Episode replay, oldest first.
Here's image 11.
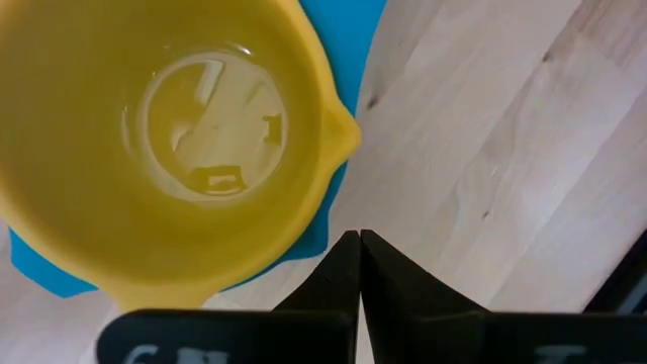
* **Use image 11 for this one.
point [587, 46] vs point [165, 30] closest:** Point [165, 30]
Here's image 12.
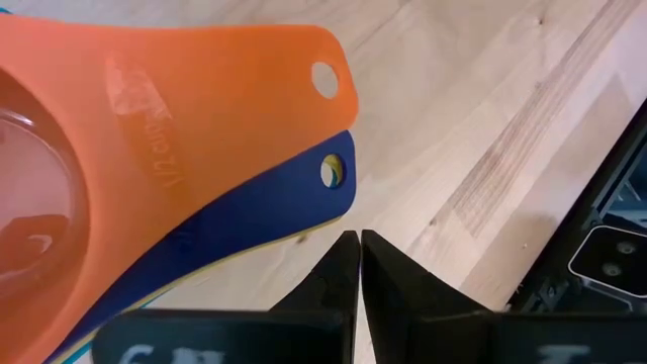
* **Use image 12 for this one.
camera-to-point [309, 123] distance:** 137 mm
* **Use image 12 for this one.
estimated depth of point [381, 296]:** 77 mm
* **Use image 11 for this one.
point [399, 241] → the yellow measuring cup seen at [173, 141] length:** 99 mm
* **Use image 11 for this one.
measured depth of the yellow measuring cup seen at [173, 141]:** 118 mm
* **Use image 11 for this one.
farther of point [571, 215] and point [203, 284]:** Point [571, 215]
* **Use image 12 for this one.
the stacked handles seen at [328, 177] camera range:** 147 mm
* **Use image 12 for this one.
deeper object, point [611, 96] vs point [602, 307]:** Point [611, 96]
